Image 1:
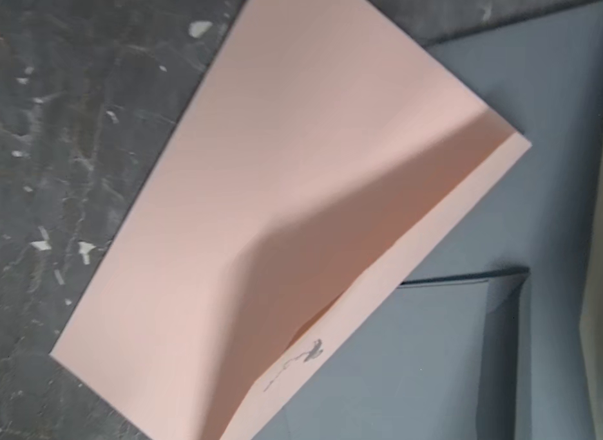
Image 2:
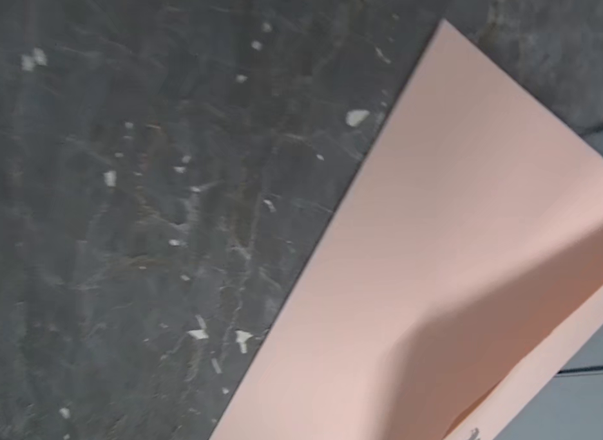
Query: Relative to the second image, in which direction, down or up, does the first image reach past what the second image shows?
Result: down
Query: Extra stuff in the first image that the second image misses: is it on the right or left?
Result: right
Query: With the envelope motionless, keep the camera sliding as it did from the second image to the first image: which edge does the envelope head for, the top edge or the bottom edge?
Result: the top edge
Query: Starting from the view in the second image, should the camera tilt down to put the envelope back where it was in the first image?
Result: yes
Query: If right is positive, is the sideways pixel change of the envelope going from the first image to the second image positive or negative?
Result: positive
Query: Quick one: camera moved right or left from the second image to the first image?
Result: right
